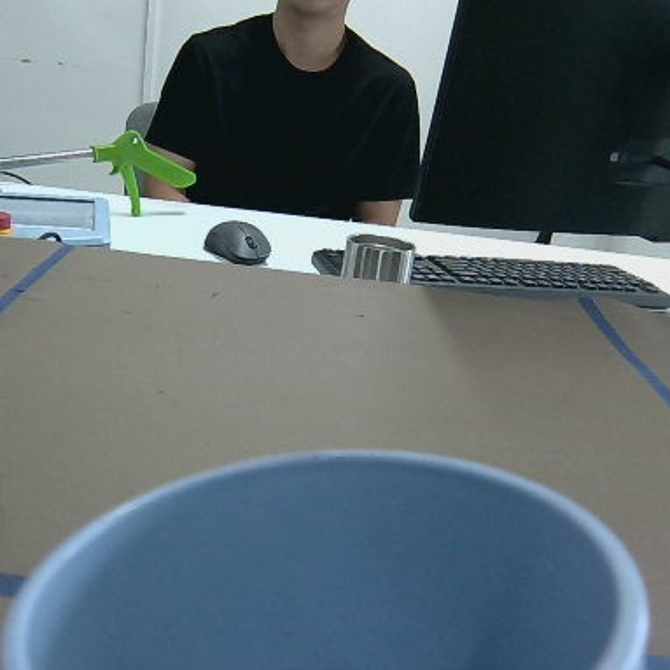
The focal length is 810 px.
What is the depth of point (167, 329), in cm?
48.9
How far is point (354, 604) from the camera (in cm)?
16.1
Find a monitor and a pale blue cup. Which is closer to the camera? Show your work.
Monitor: pixel (611, 48), depth ≈ 66.4 cm
Pale blue cup: pixel (315, 607), depth ≈ 16.1 cm
Comparison: 16.1 < 66.4
Closer: pale blue cup
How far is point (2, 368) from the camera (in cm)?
41.1
